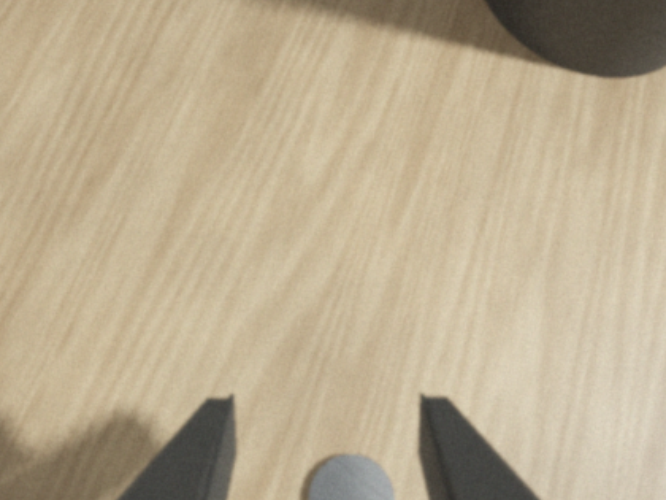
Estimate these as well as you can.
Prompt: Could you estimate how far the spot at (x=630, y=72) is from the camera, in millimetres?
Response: I'd say 189 millimetres.

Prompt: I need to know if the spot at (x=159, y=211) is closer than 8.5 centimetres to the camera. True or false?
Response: False

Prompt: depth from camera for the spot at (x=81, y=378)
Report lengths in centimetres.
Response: About 14.6 centimetres from the camera.

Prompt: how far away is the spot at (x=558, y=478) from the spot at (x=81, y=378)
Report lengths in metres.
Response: approx 0.108 metres

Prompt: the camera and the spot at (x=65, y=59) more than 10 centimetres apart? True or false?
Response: True

